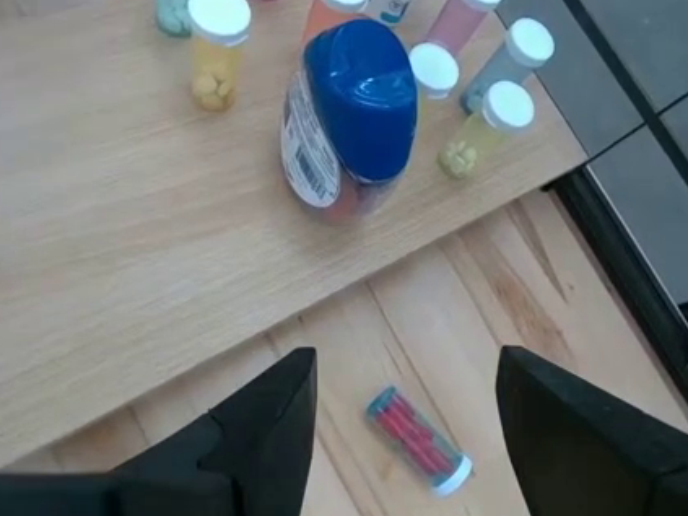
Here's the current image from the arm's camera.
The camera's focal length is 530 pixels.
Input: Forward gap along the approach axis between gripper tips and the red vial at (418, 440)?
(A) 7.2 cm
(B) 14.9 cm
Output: B
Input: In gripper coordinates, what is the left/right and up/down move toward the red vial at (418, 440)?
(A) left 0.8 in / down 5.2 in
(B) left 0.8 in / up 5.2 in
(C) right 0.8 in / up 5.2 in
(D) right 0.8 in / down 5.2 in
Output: D
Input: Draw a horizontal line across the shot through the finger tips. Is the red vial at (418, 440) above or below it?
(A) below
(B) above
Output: A
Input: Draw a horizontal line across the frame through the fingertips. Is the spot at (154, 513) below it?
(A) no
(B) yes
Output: B
